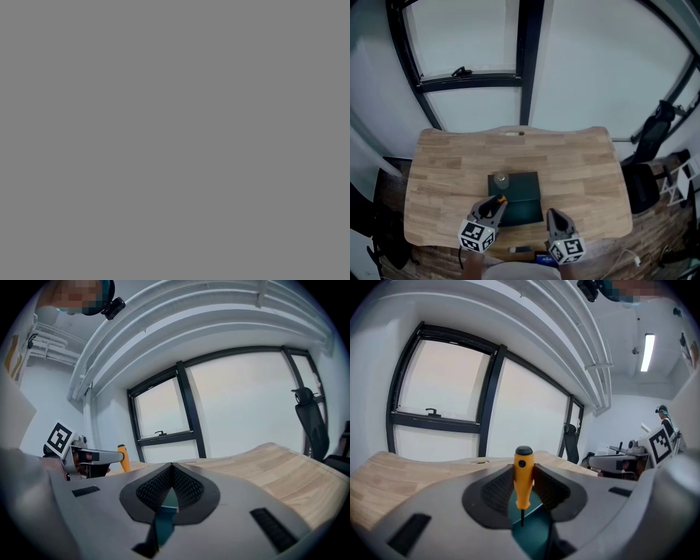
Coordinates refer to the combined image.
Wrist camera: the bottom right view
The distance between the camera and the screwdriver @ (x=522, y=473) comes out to 4in.
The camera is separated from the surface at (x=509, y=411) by 37in.
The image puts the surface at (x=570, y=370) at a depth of 45in.
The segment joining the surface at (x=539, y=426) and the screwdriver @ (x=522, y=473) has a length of 47in.
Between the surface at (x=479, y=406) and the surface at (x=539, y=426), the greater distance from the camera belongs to the surface at (x=539, y=426).
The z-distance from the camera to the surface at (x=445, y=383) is 21in.
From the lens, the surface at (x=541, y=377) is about 47in away.
